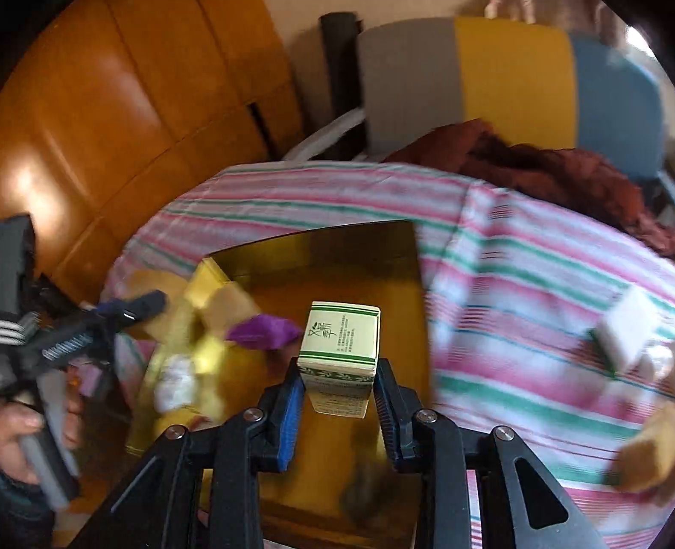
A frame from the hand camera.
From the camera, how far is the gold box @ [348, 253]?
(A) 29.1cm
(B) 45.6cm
(A)

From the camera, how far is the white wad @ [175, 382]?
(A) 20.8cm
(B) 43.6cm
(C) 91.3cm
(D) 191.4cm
(A)

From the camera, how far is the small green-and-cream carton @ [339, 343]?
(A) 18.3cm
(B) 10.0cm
(B)

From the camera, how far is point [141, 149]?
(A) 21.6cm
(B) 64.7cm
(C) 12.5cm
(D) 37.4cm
(B)

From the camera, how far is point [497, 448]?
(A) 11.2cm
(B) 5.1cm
(B)

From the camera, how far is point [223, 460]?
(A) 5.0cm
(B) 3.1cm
(A)

